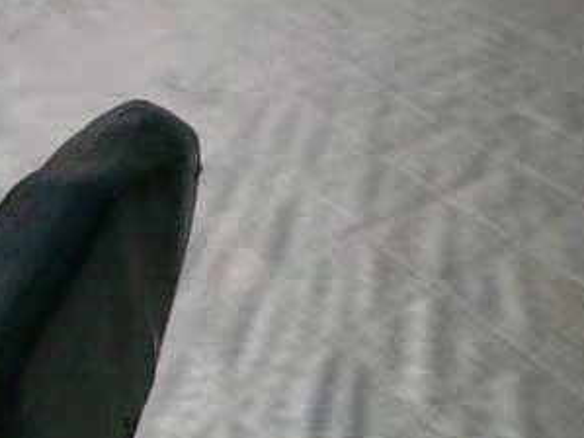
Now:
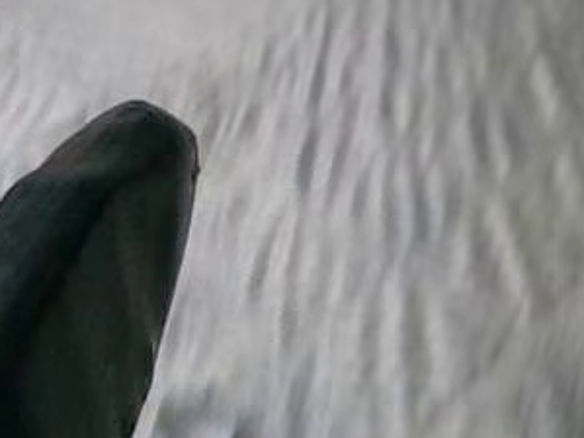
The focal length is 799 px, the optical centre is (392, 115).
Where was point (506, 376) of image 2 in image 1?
out of view
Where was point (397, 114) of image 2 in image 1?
[247, 346]
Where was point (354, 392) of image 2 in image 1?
out of view
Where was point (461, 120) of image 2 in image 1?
[311, 376]
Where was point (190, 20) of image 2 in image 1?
hidden
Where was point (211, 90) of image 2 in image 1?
hidden
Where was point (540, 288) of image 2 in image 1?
out of view
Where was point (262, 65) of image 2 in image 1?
hidden
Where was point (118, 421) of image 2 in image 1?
on the gripper
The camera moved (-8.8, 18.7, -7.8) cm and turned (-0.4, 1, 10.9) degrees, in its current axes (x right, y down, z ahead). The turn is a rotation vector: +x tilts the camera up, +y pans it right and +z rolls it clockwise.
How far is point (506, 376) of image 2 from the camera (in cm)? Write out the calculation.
Same point in image 1: out of view, so can't triangulate
Estimated depth: about 42.3 cm
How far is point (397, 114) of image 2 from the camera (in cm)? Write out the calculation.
Same point in image 1: (247, 346)
Lens distortion: small
Without the rotation = (247, 346) rotated by (0.4, -1, -10.9) degrees = (279, 365)
Shift in y = 365 - 114 = 251 px
Pixels from centre = 365 - 115 = 250 px
Depth = (focal length * move down - pixels from centre * move ahead) / shift = (799 * 18.7 - 250 * (-7.8)) / 251 = (14941.3 - (-1950)) / 251 = 16891.3 / 251 = 67.3 cm
